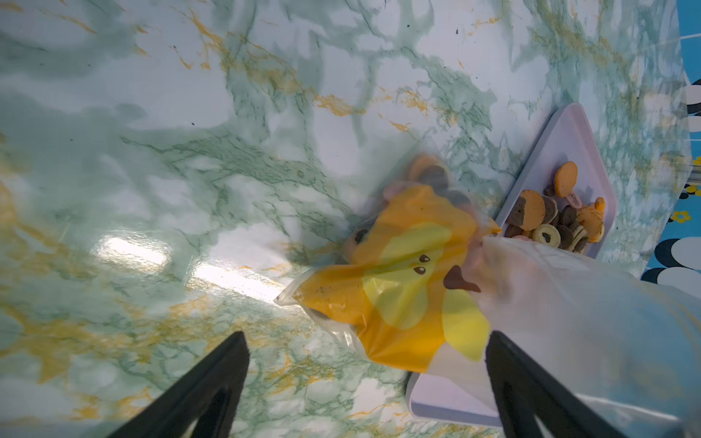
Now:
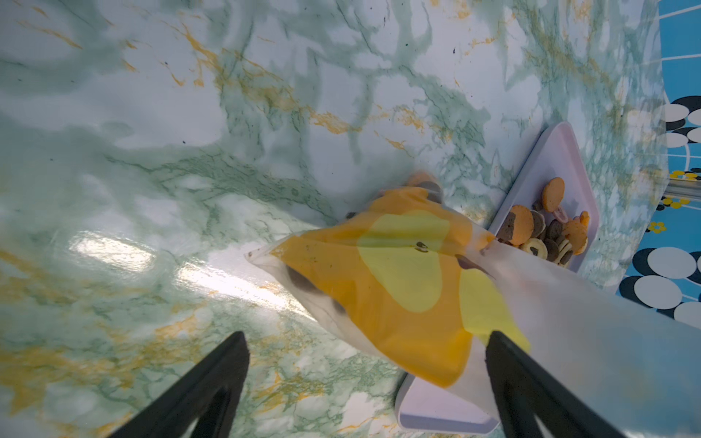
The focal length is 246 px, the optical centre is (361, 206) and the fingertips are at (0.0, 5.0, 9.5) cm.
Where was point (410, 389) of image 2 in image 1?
[420, 378]
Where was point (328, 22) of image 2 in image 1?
[329, 4]
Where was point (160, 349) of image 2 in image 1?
[175, 326]
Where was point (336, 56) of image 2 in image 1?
[338, 38]
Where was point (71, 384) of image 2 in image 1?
[93, 356]
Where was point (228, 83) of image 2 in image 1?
[233, 66]
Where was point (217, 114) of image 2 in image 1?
[223, 96]
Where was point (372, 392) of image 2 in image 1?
[382, 379]
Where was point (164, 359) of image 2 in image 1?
[179, 336]
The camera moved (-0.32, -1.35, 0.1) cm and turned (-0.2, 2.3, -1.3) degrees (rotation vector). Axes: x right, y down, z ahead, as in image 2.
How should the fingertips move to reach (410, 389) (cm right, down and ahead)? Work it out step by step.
Match in image 1: (420, 378)
Lens distortion: small
With the camera's turn undone = (420, 378) rotated by (0.2, -2.3, 1.3) degrees = (406, 376)
Parallax in y = 376 - 389 = -13 px
Pixels from centre = 376 - 206 = 170 px
Depth = (focal length * move down - pixels from centre * move ahead) / parallax = (246 * (-1.35) - 170 * 0.1) / (-13) = (-332.1 - 17) / (-13) = -349.1 / (-13) = 26.9 cm
Right of the camera ≈ 5.3 cm
Down from the camera ≈ 18.9 cm
From the fingertips = (right, down, depth) - fingertips = (5.3, 18.9, 26.9) - (0.0, 5.0, 9.5) = (5.3, 13.9, 17.4) cm
Is that point where the fingertips would close? no
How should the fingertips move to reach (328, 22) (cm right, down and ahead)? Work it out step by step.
Match in image 1: (329, 4)
Lens distortion: small
With the camera's turn undone = (329, 4) rotated by (0.2, -2.3, 1.3) degrees = (323, 1)
Parallax in y = 1 - 22 = -21 px
Pixels from centre = 1 - 206 = -205 px
Depth = (focal length * move down - pixels from centre * move ahead) / parallax = (246 * (-1.35) - (-205) * 0.1) / (-21) = (-332.1 - (-20.5)) / (-21) = -311.6 / (-21) = 14.8 cm
Right of the camera ≈ -2.1 cm
Down from the camera ≈ -10.4 cm
From the fingertips = (right, down, depth) - fingertips = (-2.1, -10.4, 14.8) - (0.0, 5.0, 9.5) = (-2.1, -15.4, 5.3) cm
Is that point where the fingertips would close? no
